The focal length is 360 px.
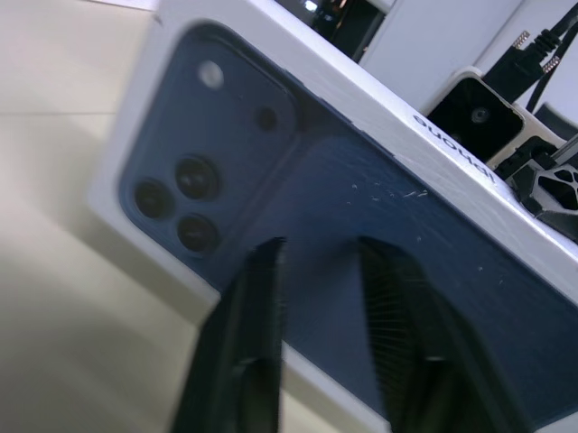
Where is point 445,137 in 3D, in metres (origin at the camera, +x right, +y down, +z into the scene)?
(0.048, -0.026, 0.109)

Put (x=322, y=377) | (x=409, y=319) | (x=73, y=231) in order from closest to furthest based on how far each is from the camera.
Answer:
(x=409, y=319), (x=322, y=377), (x=73, y=231)

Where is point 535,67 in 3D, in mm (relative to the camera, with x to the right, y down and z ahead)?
(120, -77, 172)

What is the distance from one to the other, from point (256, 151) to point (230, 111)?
0.013 m

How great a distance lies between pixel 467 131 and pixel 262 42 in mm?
146

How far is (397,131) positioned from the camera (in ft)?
0.296

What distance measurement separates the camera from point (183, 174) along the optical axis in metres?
0.112

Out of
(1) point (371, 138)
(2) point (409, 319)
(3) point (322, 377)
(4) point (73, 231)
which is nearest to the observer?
(2) point (409, 319)

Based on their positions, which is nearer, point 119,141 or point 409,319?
point 409,319

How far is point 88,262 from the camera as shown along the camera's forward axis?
0.167 meters

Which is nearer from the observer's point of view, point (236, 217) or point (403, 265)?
point (403, 265)

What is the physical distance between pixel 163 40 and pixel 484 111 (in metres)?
0.165

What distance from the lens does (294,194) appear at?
0.338 feet

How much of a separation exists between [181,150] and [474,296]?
9.7cm

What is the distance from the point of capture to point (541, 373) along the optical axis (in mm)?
106

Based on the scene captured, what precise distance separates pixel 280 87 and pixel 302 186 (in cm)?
2.8

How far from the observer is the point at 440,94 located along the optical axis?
193 mm

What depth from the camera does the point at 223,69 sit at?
96mm

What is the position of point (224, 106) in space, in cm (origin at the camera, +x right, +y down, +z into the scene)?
(-1.9, -3.2, 10.0)

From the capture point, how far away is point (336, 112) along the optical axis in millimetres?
92

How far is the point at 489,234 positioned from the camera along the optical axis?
9.4cm

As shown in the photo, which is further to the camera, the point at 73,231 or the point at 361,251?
the point at 73,231

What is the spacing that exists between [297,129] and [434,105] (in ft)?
0.432
